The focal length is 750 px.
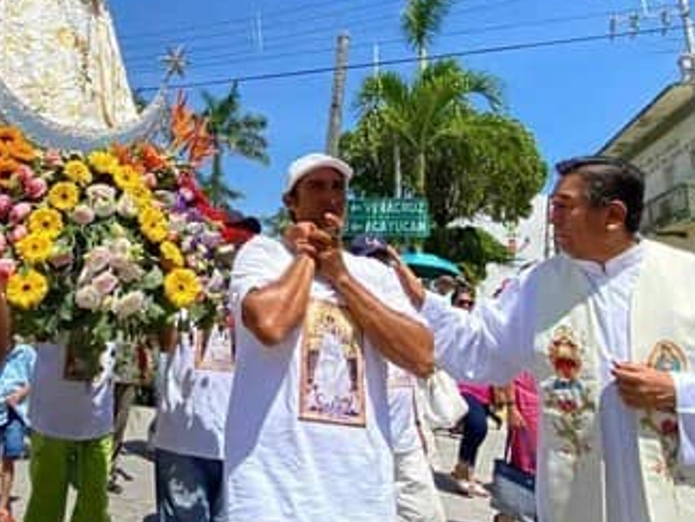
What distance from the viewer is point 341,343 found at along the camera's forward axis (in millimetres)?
2519

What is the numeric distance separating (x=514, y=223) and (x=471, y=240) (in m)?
1.61

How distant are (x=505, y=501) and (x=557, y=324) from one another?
2993 millimetres

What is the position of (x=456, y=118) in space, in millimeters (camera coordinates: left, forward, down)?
(-2669, 19848, -3742)

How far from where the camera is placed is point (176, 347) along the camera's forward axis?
3583 millimetres

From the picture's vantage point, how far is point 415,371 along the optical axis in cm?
256

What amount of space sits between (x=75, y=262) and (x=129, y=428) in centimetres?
739

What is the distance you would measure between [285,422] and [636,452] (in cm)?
108

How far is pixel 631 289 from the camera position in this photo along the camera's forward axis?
8.94ft

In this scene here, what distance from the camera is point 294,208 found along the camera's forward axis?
8.43 feet

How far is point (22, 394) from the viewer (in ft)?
17.6

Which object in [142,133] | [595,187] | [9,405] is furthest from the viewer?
[9,405]

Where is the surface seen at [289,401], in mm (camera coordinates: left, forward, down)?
(198, 2411, 423)

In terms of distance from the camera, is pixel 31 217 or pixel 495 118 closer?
pixel 31 217

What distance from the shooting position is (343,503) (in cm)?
235

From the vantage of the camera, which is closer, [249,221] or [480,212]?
[249,221]

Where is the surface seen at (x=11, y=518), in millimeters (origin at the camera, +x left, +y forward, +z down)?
(2353, 5162, 1782)

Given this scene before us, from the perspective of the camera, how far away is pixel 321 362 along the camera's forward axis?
8.10ft

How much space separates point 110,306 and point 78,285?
127 mm

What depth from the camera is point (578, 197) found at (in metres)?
2.72

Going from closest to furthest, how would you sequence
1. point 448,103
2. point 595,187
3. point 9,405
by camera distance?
point 595,187, point 9,405, point 448,103

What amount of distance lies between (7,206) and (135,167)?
1.74 feet
